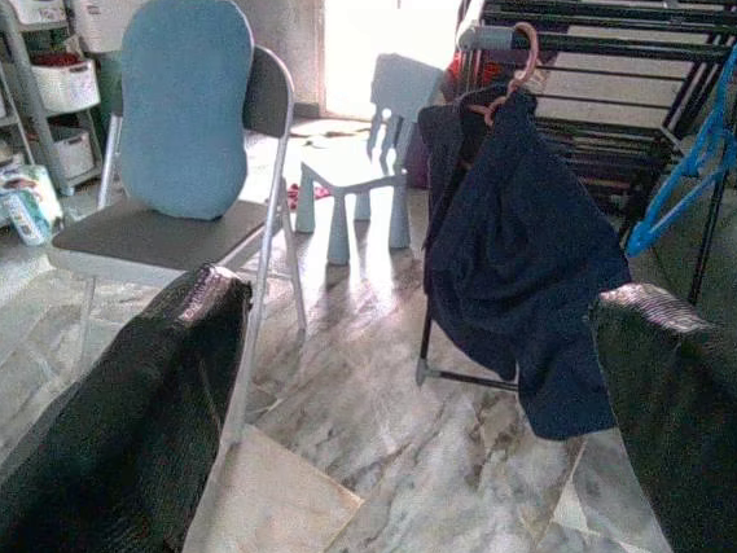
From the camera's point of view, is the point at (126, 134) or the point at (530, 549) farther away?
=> The point at (126, 134) is more distant.
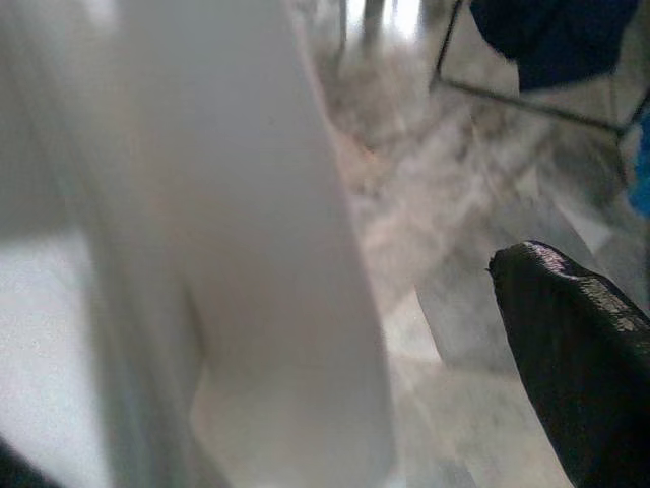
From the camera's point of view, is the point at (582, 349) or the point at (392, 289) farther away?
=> The point at (392, 289) is more distant.
